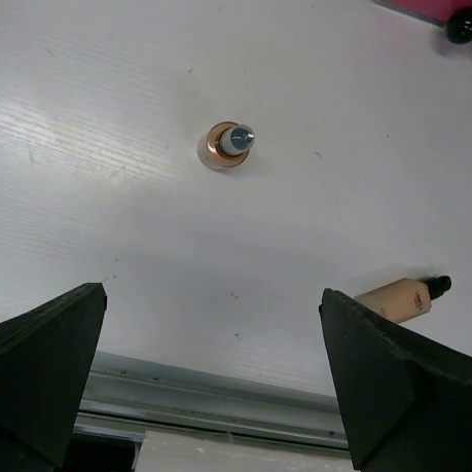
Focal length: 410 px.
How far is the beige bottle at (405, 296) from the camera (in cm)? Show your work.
Actual size: about 4.0 cm
Endpoints: (399, 280), (413, 317)
Apparent size = sqrt((413 - 399)^2 + (317 - 280)^2) = 40 px
Distance = focal length * actual size / apparent size = 410 * 4.0 / 40 = 41.0 cm
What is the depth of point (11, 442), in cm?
8.8
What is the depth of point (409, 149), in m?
0.41
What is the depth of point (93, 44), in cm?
33.9
